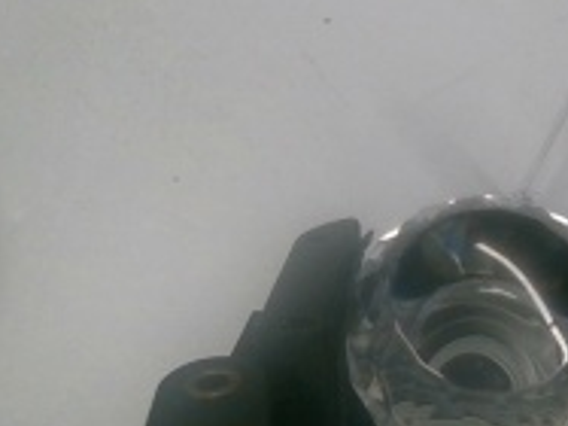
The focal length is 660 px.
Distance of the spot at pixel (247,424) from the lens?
6.6 cm.
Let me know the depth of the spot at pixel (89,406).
16.5 cm.
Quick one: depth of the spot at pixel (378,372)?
7.8 cm.
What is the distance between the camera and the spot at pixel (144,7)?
24.3 cm.
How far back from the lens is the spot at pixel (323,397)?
7.7 cm.
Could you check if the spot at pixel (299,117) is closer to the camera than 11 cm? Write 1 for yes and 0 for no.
0
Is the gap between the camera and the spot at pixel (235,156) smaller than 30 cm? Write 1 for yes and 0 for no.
1
